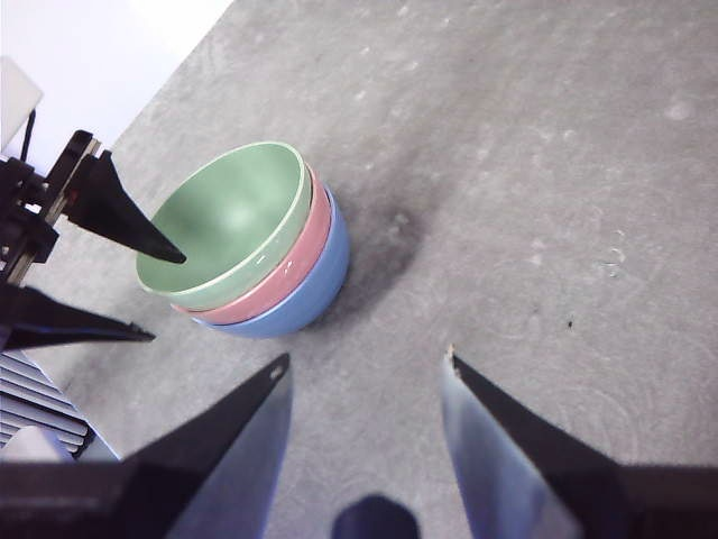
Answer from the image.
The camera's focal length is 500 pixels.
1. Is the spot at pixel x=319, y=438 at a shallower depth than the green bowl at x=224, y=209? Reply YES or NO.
YES
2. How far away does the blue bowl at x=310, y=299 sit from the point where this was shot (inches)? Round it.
14
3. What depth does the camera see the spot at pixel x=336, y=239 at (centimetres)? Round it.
37
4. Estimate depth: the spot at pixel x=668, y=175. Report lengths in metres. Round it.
0.35
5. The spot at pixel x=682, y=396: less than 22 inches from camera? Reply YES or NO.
YES
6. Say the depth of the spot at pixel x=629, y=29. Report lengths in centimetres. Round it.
43
